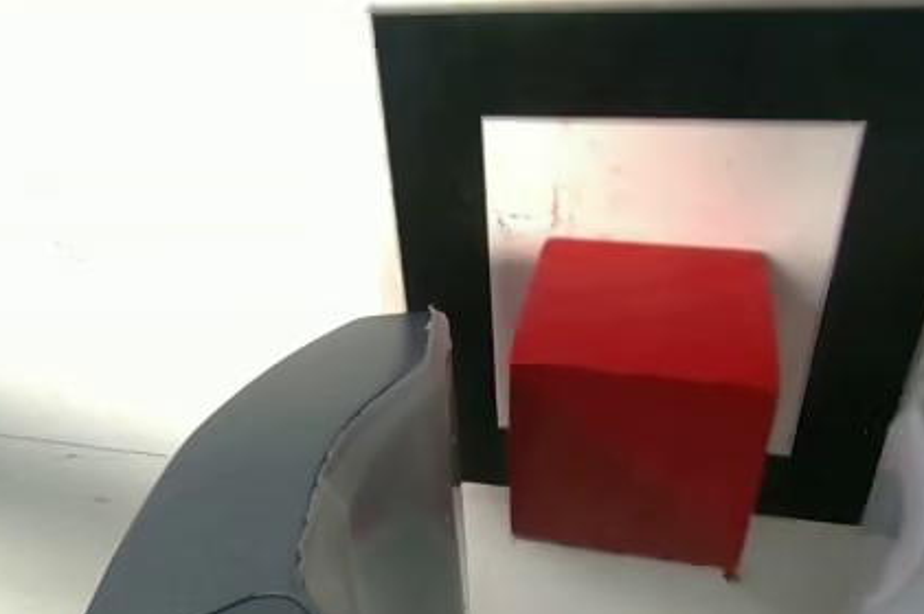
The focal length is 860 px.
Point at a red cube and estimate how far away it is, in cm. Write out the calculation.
Pixel: (644, 365)
Opposite edges: (510, 370), (771, 419)
Apparent span = √((771 − 510)² + (419 − 370)²) = 266 px
Physical span ≈ 3.8 cm
Depth = focal length × physical span / apparent span = 860 × 3.8 / 266 = 12.3 cm
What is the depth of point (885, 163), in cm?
13.5
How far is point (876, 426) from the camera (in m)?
0.166
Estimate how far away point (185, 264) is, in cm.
18.4
